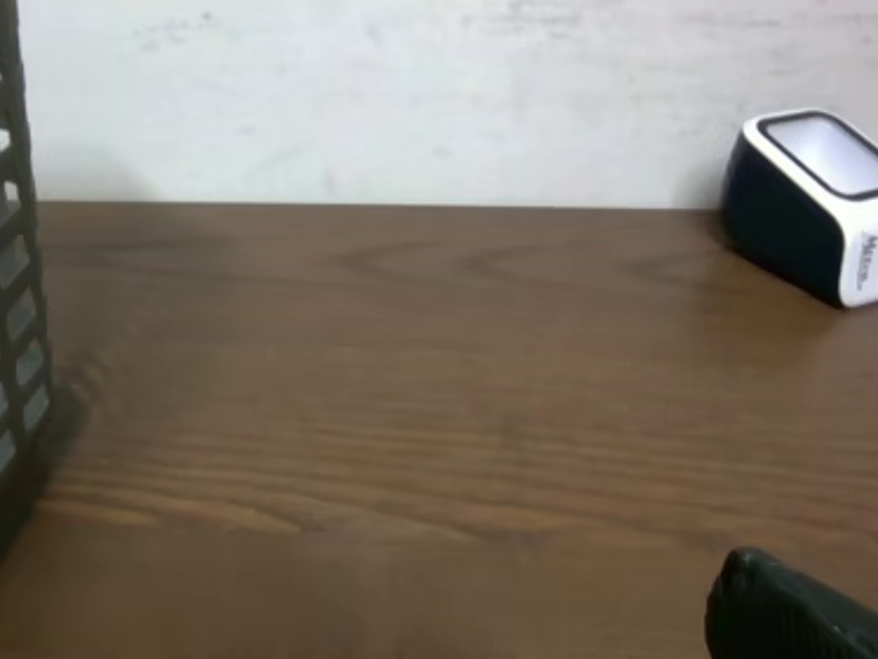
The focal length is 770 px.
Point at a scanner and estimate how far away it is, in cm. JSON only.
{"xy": [836, 207], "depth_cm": 44.4}
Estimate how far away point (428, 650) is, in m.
0.275
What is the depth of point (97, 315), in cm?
47.6
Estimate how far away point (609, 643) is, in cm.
27.6
